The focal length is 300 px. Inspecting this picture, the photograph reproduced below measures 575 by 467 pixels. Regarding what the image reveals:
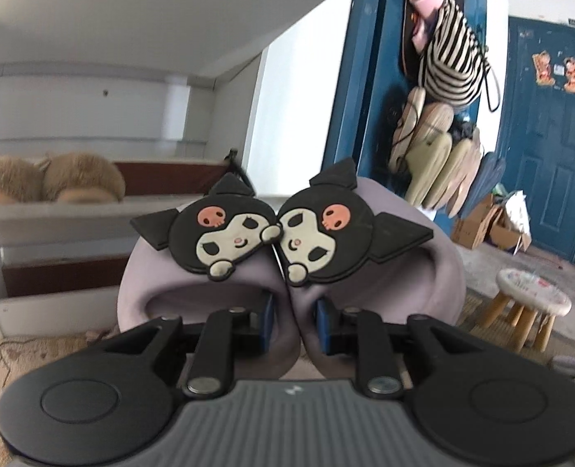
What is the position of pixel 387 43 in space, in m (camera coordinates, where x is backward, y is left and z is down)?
(-0.663, -0.260, -0.497)

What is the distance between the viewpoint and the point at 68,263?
490mm

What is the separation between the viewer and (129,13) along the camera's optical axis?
30.9 centimetres

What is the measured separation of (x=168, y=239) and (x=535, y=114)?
2903 mm

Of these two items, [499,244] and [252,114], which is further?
[499,244]

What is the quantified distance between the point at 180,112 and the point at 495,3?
2.64 metres

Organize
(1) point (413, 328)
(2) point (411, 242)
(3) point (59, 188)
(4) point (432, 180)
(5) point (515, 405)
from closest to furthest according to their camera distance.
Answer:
1. (5) point (515, 405)
2. (1) point (413, 328)
3. (2) point (411, 242)
4. (3) point (59, 188)
5. (4) point (432, 180)

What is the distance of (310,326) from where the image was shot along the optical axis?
4.86 inches

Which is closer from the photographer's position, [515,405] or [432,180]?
[515,405]

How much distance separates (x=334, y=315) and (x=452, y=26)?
0.95m

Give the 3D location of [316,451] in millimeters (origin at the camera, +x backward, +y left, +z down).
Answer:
(-40, -4, 35)

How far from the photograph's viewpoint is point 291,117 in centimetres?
57.7

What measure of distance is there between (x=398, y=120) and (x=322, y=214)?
2.512 ft

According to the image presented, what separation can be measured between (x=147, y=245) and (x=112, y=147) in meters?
0.47

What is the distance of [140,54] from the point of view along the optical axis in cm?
41.0

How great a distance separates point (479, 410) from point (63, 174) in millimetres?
378

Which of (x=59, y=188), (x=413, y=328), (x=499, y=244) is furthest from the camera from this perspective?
(x=499, y=244)

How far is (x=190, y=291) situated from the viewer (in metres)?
0.12

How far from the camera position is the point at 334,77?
63.1 cm

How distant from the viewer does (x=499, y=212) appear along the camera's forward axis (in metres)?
1.69

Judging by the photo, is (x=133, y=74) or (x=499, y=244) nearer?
(x=133, y=74)

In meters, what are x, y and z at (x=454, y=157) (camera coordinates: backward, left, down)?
(-0.718, -0.446, -0.202)

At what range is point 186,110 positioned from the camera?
56.4 cm
